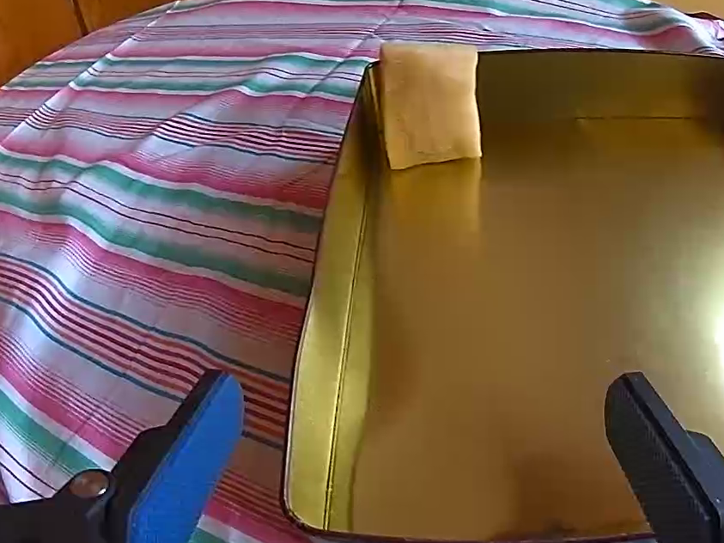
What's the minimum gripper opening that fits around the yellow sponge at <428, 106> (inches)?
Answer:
2.1 in
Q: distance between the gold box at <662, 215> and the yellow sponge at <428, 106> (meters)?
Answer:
0.146 m
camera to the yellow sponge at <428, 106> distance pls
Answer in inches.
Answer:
11.6 in
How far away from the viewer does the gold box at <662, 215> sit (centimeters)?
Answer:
27.3 cm
